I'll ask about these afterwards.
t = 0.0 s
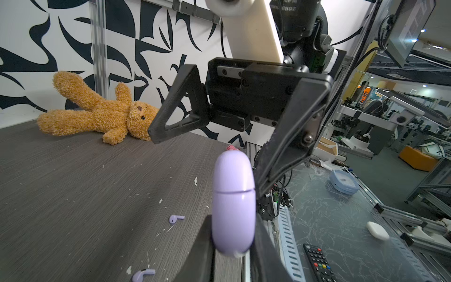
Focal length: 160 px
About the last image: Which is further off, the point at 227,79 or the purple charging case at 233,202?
point at 227,79

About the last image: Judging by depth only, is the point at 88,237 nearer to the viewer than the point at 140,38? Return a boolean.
True

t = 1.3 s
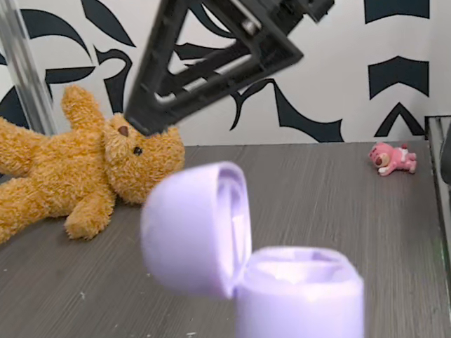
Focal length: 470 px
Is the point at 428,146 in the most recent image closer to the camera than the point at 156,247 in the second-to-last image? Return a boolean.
False

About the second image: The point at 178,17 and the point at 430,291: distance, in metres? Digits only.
0.384

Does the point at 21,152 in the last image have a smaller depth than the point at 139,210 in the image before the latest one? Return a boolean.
False

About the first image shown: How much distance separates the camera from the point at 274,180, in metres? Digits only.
0.107

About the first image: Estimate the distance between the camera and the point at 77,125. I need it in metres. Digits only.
0.459

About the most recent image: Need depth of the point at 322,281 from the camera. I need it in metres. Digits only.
0.069

